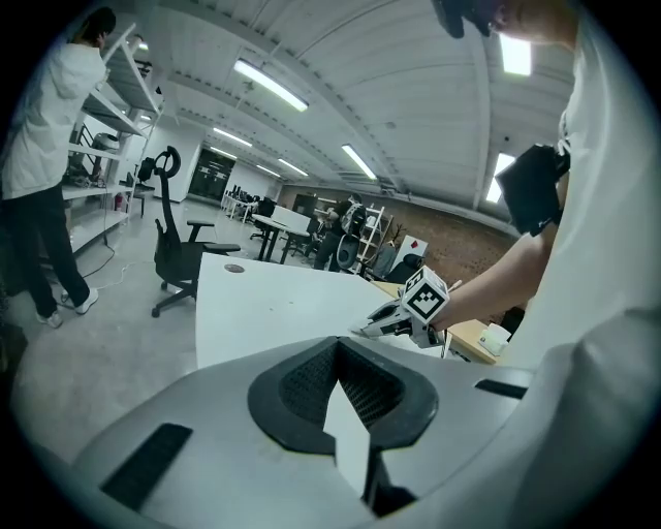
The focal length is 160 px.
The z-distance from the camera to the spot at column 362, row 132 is 226.2 centimetres.
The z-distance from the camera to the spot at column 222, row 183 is 496.2 centimetres.
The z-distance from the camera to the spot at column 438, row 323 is 27.4 centimetres.
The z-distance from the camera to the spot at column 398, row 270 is 184.7 centimetres.
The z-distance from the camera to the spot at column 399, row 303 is 33.9 centimetres.
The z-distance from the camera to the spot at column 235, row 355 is 17.8 centimetres.
